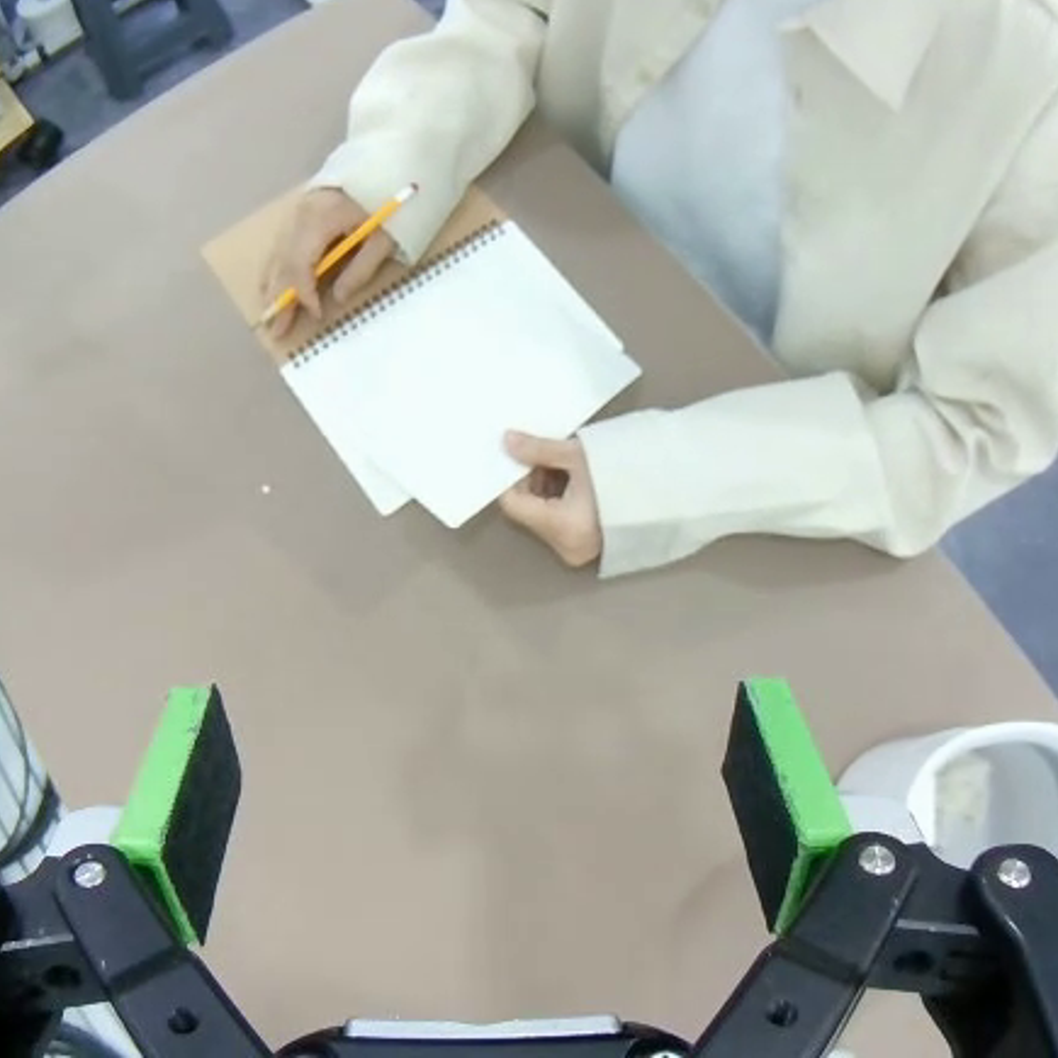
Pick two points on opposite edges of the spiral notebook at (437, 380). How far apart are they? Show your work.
Actual size ≈ 20.8 cm
Opposite edges: (336, 454), (568, 285)
Size in pixels = √((568 − 336)² + (454 − 285)²) = 287 px
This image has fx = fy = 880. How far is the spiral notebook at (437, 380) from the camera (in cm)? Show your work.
Distance = focal length × actual size / size in pixels = 880 × 20.8 / 287 = 63.8 cm
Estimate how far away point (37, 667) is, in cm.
54.8
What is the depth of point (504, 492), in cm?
54.0
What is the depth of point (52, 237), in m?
0.66
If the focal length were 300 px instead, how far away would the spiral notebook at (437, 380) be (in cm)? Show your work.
Distance = focal length × actual size / size in pixels = 300 × 20.8 / 287 = 21.7 cm
